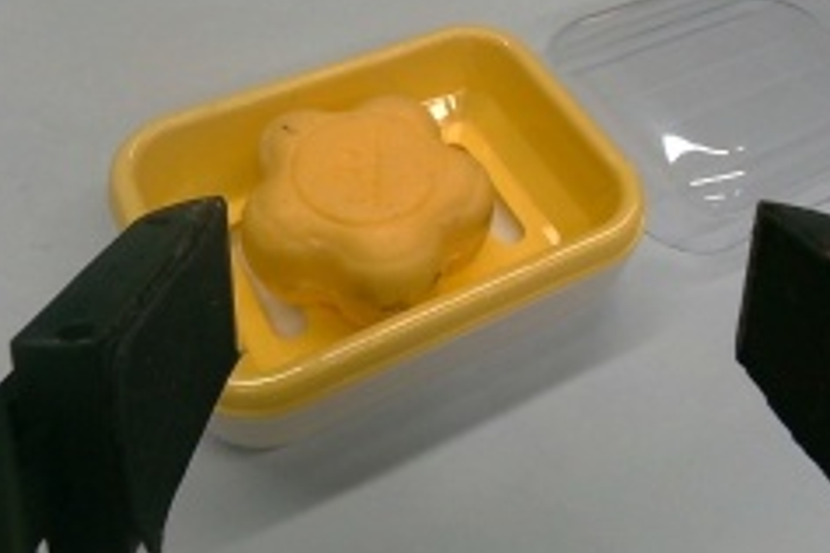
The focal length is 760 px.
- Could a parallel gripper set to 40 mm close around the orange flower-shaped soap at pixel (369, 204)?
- No.
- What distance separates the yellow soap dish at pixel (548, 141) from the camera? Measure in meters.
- Roughly 0.228 m from the viewpoint.
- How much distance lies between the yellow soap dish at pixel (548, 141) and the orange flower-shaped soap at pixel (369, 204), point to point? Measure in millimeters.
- That's roughly 70 mm.
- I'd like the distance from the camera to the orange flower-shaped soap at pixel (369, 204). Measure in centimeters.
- That's 18.3 cm.
